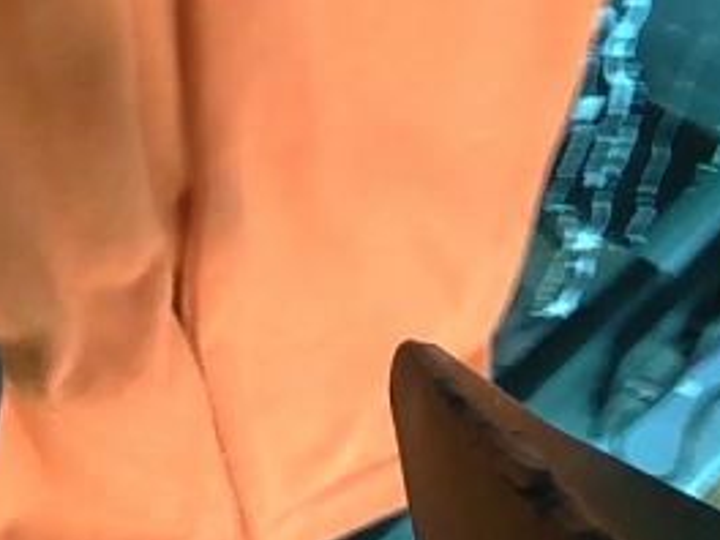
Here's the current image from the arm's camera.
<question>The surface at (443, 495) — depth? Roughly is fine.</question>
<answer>Approximately 12 centimeters.</answer>
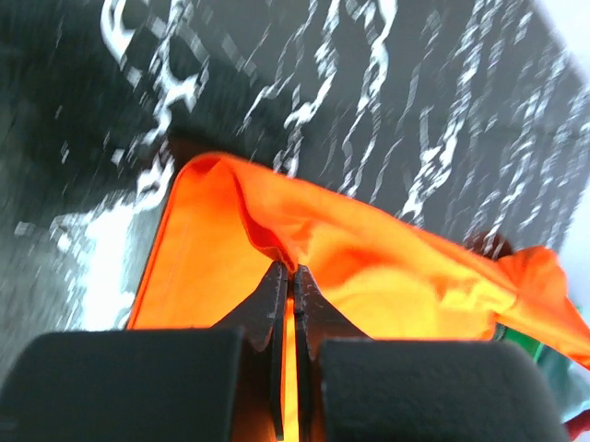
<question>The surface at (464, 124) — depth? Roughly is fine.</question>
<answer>Approximately 36 centimeters.</answer>
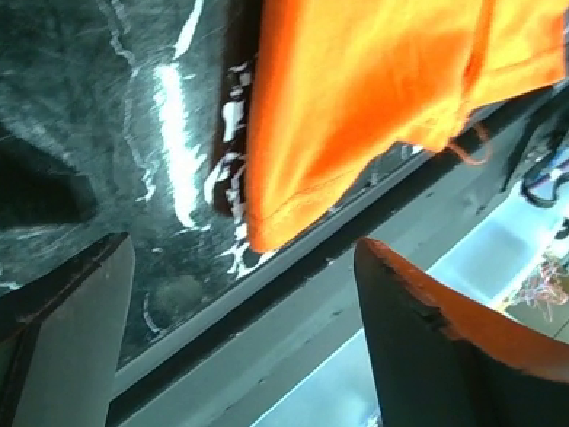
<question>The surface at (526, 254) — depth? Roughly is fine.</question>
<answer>Approximately 81 centimeters.</answer>
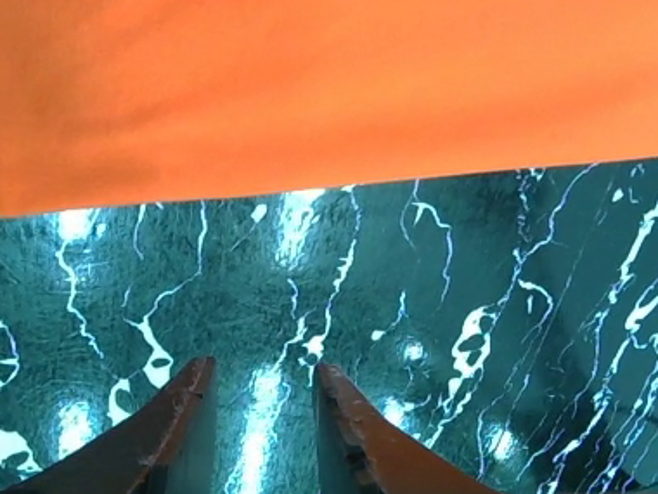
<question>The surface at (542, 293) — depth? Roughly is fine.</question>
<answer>Approximately 34 centimeters.</answer>
